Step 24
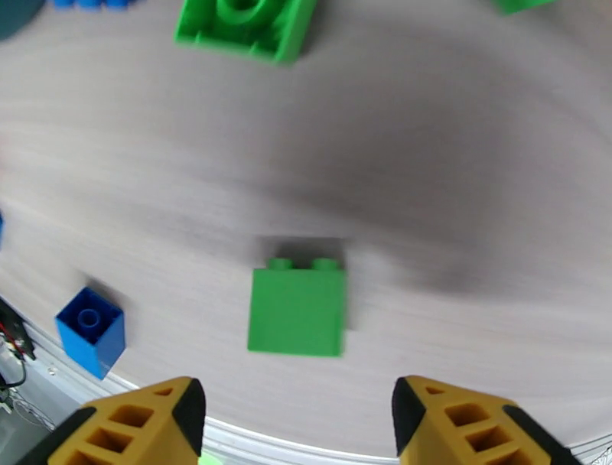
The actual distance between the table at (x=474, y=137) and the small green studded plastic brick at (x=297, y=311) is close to 8.0 cm.
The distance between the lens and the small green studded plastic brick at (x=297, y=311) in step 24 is 10.3 cm.
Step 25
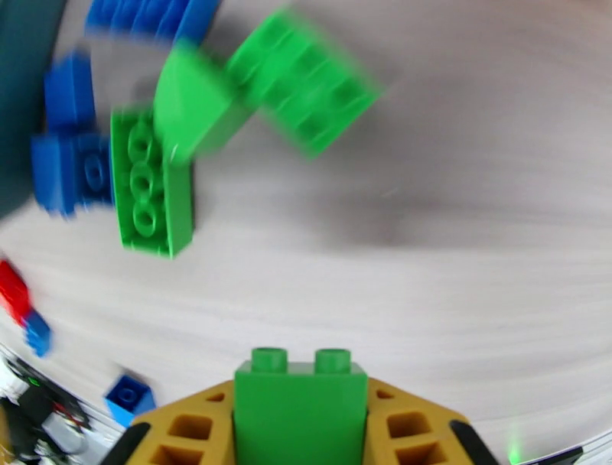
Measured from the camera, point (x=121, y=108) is 13.1 cm away.
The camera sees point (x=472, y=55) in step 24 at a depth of 7.5 cm.
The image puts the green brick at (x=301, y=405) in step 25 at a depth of 6.4 cm.
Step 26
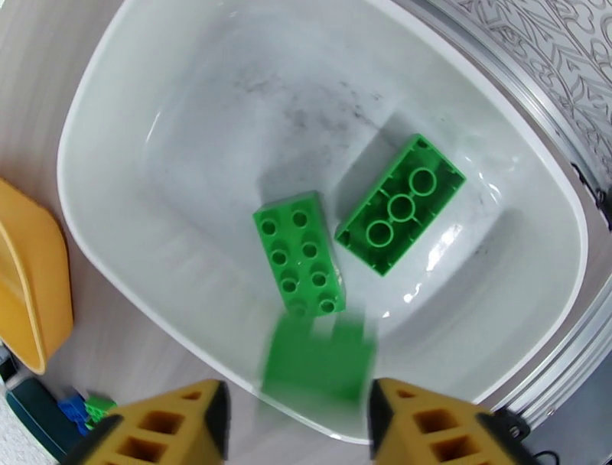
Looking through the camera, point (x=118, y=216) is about 15.3 cm away.
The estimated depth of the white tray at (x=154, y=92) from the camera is 15.8 cm.
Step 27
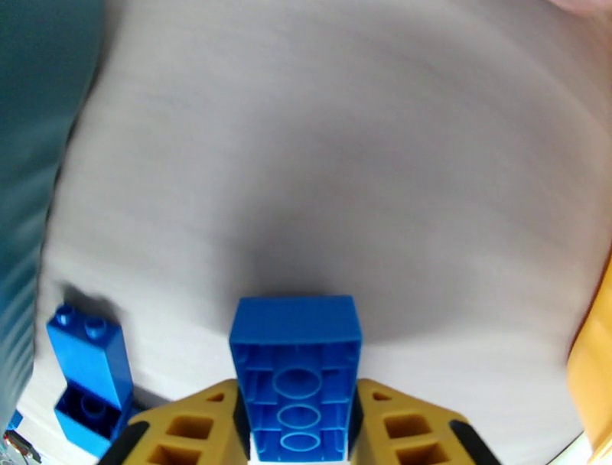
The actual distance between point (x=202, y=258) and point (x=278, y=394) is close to 4.3 cm.
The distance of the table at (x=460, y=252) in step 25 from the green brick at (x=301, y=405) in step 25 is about 9.5 cm.
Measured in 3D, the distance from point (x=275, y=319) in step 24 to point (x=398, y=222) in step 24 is 5.2 cm.
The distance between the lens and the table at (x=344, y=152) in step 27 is 7.6 cm.
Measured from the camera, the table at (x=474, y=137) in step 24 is 8.6 cm away.
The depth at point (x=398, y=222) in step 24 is 10.5 cm.
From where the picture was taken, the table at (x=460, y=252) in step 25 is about 12.5 cm away.
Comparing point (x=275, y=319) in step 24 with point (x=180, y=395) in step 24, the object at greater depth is point (x=275, y=319) in step 24.
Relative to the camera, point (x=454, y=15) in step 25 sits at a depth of 8.9 cm.
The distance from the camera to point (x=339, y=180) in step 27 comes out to 7.9 cm.
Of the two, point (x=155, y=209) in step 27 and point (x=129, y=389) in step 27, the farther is point (x=129, y=389) in step 27.
